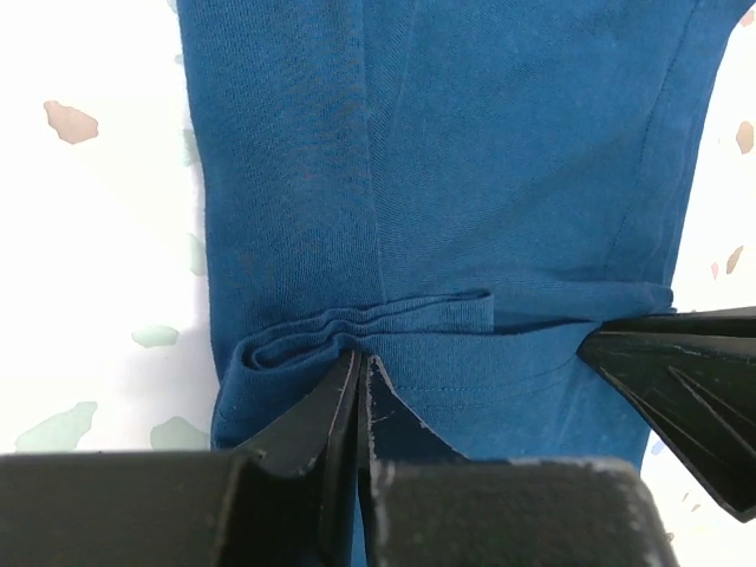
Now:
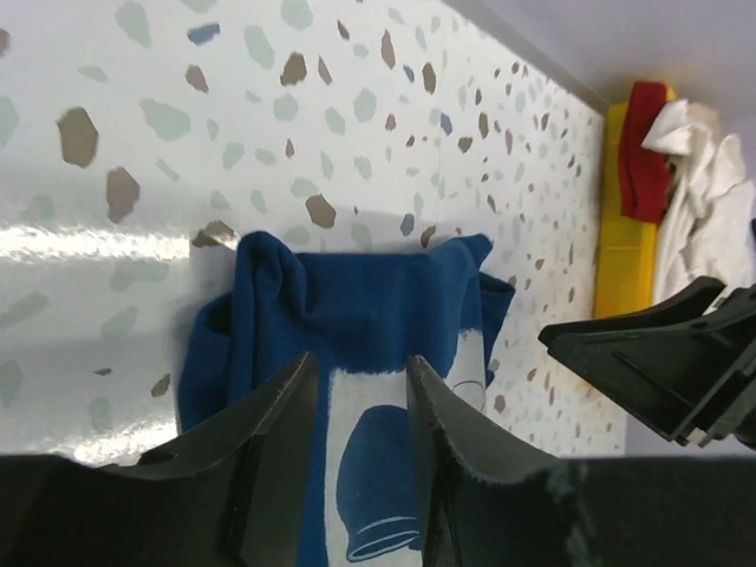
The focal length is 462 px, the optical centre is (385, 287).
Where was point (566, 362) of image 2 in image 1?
moved
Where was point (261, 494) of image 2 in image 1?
on the gripper
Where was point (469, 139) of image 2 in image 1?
out of view
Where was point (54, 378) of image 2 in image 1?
out of view
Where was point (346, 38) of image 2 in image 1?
out of view
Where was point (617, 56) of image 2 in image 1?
out of view
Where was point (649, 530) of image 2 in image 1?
on the gripper
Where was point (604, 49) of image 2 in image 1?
out of view
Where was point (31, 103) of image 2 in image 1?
out of view
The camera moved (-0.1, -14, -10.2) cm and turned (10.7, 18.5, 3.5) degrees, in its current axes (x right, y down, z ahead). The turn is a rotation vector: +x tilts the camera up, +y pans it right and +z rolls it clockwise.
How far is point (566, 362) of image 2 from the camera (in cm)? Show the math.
In image 1: it moved, so can't triangulate
Estimated depth ≈ 27.6 cm
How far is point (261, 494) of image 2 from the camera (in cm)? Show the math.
In image 1: it moves with the camera, so can't triangulate
Estimated depth ≈ 7.3 cm
